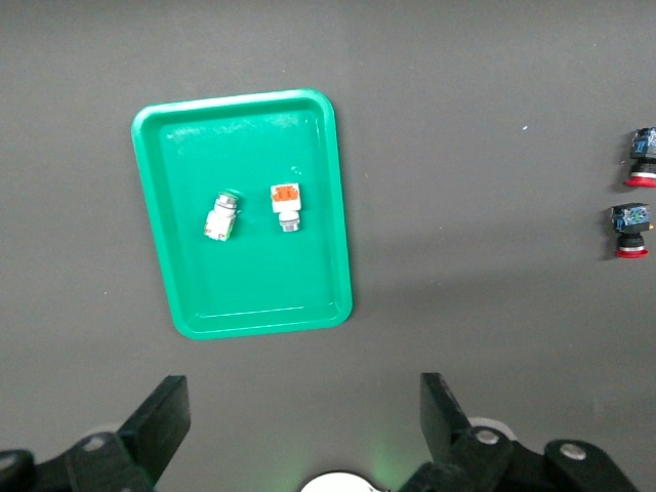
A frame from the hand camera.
Please estimate how far the green tray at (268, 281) lies ahead of the gripper tips along its pointing axis. I need it in millimeters.
429
Relative to my fingertips, how far to the side is the green tray in millimeters?
left 85
